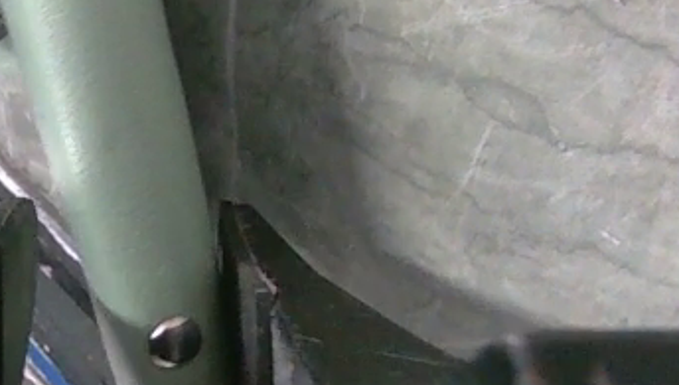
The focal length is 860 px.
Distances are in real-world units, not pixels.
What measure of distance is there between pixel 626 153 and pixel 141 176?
2.36 inches

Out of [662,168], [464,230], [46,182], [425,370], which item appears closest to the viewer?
[425,370]

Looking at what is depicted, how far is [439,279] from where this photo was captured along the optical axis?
0.131 m

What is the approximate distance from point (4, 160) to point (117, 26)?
0.443 ft

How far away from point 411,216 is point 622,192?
0.032m

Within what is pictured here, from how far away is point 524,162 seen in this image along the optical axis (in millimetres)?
113

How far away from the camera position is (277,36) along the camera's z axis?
0.132 metres

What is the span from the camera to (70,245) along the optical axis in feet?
0.704

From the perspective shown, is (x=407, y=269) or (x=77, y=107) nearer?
(x=77, y=107)

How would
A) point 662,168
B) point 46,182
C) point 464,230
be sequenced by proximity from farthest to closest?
point 46,182 > point 464,230 > point 662,168

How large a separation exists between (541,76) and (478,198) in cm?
2.1

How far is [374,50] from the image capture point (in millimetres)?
121

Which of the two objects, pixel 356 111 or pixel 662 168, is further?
pixel 356 111

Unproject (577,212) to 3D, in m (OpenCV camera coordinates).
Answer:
(0.028, 0.002, 0.111)

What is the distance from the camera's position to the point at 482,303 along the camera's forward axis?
0.128 meters

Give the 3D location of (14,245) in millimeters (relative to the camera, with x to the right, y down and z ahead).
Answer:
(-49, 9, 126)

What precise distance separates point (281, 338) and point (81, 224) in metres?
0.045

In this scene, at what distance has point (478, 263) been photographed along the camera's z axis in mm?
125

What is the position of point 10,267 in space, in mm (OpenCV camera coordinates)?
(-49, 12, 123)

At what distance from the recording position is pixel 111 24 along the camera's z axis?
0.347ft

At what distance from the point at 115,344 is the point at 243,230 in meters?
0.028

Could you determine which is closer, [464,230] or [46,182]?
[464,230]

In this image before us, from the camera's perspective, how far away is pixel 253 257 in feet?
0.376
